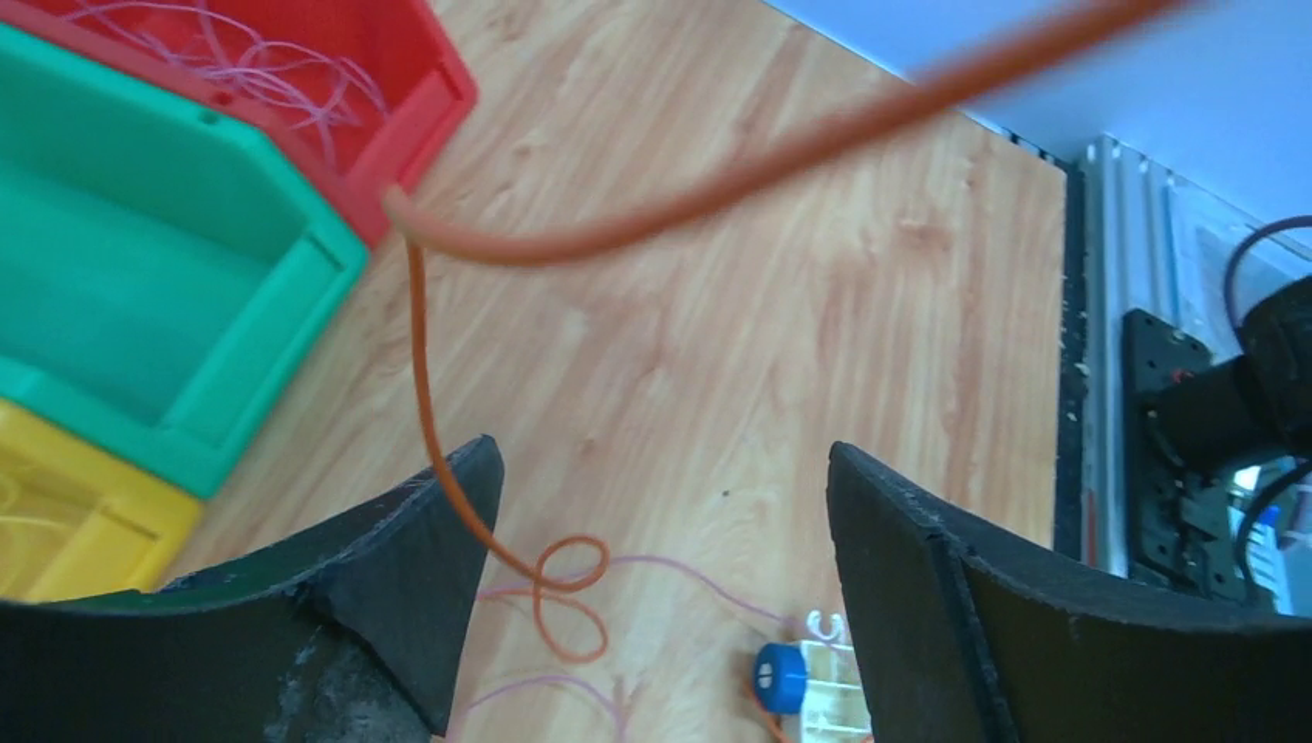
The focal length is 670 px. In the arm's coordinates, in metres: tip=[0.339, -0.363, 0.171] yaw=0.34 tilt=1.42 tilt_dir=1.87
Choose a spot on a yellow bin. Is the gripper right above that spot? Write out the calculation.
Yellow bin: pixel (98, 525)
Where the gripper would land: (566, 601)
Offset right in the picture ≈ -0.154 m
Offset up in the picture ≈ 0.002 m
Picture right, in the arm's axes = (cos(yaw), sin(yaw)) = (cos(0.34), sin(0.34)) = (0.943, 0.333)
Picture up, in the arm's axes = (-sin(yaw), cos(yaw)) = (-0.333, 0.943)
Move = offset right * picture right + offset up * picture up = -0.154 * (0.943, 0.333) + 0.002 * (-0.333, 0.943) = (-0.146, -0.049) m
Goal = tip + move = (0.339, -0.363) + (-0.146, -0.049) = (0.193, -0.412) m
Distance to move = sqrt((-0.146)^2 + (-0.049)^2) = 0.154 m
Lined up (within 0.02 m)? 0.154 >= 0.02, so no
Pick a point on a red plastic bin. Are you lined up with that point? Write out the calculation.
Red plastic bin: pixel (375, 31)
Where the gripper would land: (566, 601)
Offset right in the picture ≈ -0.124 m
Offset up in the picture ≈ 0.250 m
Picture right, in the arm's axes = (cos(yaw), sin(yaw)) = (cos(0.34), sin(0.34)) = (0.943, 0.333)
Picture up, in the arm's axes = (-sin(yaw), cos(yaw)) = (-0.333, 0.943)
Move = offset right * picture right + offset up * picture up = -0.124 * (0.943, 0.333) + 0.250 * (-0.333, 0.943) = (-0.200, 0.194) m
Goal = tip + move = (0.339, -0.363) + (-0.200, 0.194) = (0.139, -0.169) m
Distance to move = sqrt((-0.200)^2 + 0.194^2) = 0.279 m
Lined up (within 0.02 m)? 0.279 >= 0.02, so no
